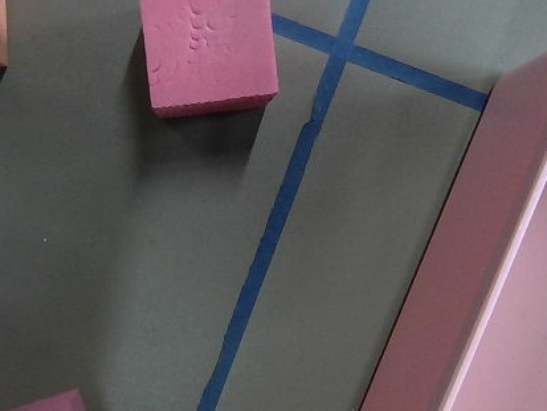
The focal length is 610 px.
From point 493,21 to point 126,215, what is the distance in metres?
0.232

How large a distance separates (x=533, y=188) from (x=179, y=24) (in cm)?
16.8

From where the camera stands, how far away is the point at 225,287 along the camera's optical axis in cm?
34.7

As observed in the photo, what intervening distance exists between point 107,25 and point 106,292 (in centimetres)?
14.8

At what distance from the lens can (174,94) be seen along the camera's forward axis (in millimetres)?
281

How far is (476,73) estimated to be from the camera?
13.99 inches

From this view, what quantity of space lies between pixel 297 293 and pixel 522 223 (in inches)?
5.31

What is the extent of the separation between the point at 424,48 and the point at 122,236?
0.199 metres

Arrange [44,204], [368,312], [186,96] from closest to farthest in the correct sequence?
[186,96]
[44,204]
[368,312]

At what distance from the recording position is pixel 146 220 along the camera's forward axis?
0.340 m

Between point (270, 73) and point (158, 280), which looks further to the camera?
point (158, 280)

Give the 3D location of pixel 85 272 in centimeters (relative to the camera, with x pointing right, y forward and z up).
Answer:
(-10.6, 33.8, -3.8)

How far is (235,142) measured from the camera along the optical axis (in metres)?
0.343

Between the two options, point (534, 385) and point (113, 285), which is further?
point (534, 385)

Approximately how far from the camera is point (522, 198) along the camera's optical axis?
264 mm

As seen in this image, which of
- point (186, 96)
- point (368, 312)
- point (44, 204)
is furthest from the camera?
point (368, 312)

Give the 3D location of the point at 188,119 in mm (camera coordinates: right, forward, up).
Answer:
(-47, 339, 48)

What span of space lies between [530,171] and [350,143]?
108 millimetres

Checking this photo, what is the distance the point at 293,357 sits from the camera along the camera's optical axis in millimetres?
353

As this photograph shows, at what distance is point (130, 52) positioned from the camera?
33.3 cm

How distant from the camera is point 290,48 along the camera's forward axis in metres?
0.343

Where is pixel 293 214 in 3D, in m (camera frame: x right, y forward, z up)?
(0.011, 0.348, -0.005)

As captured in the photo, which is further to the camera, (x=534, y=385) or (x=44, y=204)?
(x=534, y=385)
